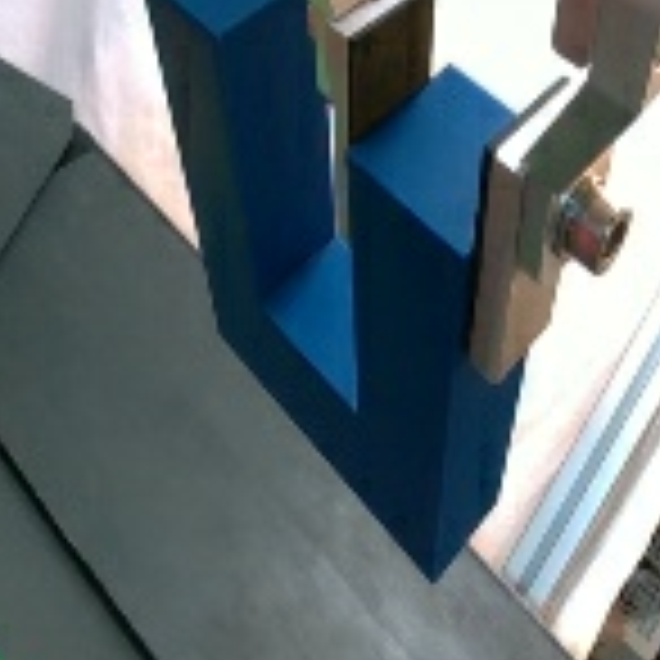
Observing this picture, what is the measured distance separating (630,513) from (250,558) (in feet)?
0.952

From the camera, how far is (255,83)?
0.169m

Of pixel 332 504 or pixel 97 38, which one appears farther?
pixel 97 38

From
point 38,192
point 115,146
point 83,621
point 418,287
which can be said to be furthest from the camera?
point 115,146

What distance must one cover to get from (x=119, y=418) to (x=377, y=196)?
0.454m

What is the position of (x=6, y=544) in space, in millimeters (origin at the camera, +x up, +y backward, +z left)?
(-106, -472, 210)

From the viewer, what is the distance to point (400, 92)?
0.458 feet

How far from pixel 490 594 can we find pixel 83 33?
61.5 centimetres

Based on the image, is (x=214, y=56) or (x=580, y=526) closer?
(x=214, y=56)

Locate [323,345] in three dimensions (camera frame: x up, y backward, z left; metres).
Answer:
(-0.004, -0.196, 0.001)

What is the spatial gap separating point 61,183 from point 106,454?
23.1cm

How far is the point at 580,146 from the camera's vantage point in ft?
0.346

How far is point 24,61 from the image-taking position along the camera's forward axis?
839mm

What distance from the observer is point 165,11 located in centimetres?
16.9

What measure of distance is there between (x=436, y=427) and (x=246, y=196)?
0.067 meters

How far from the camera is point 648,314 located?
52.9cm

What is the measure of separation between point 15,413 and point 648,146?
1.693 ft

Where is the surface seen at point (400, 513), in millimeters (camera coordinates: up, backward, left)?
(-36, -181, -18)

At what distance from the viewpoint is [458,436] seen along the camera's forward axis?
15.3cm

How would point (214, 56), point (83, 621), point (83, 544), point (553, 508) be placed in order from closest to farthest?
point (214, 56), point (83, 621), point (83, 544), point (553, 508)

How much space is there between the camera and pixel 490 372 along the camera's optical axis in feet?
0.430

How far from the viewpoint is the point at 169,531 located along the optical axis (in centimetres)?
50.5

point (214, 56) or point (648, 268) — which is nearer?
point (214, 56)
